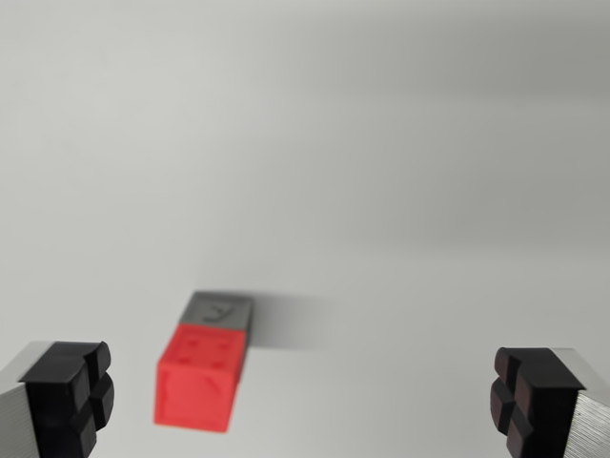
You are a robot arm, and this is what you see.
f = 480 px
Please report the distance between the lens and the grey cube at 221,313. From the look of it, the grey cube at 221,313 is 16.4 inches from the camera.
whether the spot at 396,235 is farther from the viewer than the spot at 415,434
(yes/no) no
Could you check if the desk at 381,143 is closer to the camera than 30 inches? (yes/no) yes
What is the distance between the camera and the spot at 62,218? The depth of the spot at 62,218 is 16.5 inches.
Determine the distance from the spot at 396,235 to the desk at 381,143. The real-world distance between the spot at 396,235 and the desk at 381,143 is approximately 3.2 inches.
